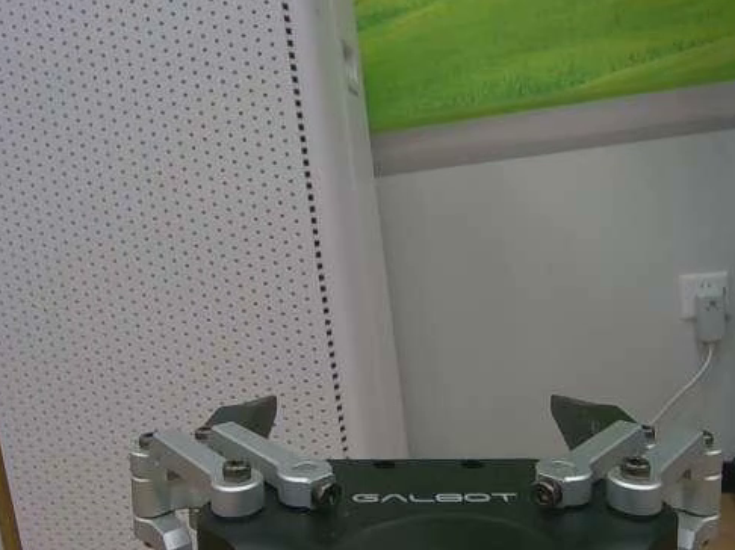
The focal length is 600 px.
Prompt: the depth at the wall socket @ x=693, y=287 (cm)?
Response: 108.6 cm

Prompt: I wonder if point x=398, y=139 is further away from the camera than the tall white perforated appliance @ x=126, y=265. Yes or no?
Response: yes

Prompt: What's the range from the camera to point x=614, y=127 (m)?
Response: 1.079 m

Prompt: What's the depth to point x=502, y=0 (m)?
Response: 1.085 m

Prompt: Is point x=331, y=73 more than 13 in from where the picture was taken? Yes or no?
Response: yes

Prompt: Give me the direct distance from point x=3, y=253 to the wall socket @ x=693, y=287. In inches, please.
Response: 44.5 in

